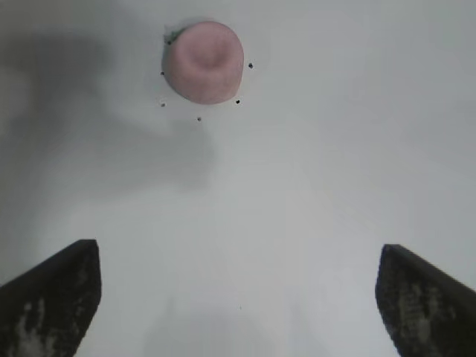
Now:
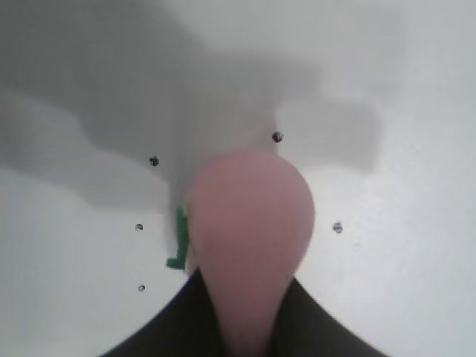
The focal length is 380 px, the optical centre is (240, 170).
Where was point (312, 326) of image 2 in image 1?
on the gripper
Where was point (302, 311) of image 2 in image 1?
on the gripper
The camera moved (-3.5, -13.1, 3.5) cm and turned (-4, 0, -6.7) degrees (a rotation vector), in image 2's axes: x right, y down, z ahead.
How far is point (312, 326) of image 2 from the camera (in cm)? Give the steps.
In image 1: it moves with the camera, so can't triangulate
Depth: about 7.5 cm
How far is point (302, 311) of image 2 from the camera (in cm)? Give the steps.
In image 1: it moves with the camera, so can't triangulate
Depth: about 8.1 cm
